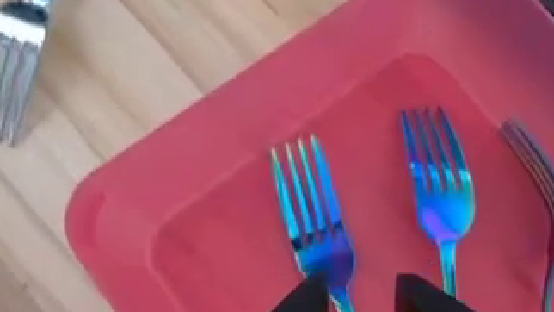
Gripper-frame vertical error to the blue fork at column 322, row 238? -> Down by 1.8 inches
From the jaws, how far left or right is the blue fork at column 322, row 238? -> Left by 0.3 inches
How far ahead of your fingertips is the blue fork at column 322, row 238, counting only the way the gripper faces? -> 5.0 inches
